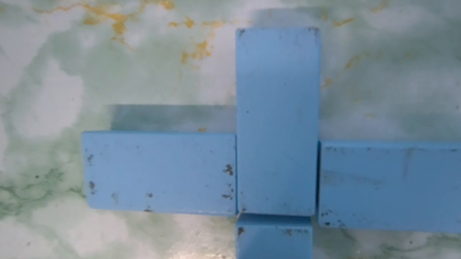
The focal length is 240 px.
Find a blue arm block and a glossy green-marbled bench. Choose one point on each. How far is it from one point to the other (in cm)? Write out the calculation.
Blue arm block: pixel (161, 172), depth ≈ 9.1 cm
Glossy green-marbled bench: pixel (21, 225), depth ≈ 11.7 cm
Offset across the image ≈ 8.5 cm
Depth offset = 11.7 − 9.1 = 2.6 cm
Total distance = √(offset across the image² + depth offset²) = √(8.5² + 2.6²) = 8.9 cm
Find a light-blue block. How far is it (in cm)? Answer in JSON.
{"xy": [274, 251], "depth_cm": 8.6}
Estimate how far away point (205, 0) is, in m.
0.096
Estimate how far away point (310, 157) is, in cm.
8.2
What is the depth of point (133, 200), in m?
0.093
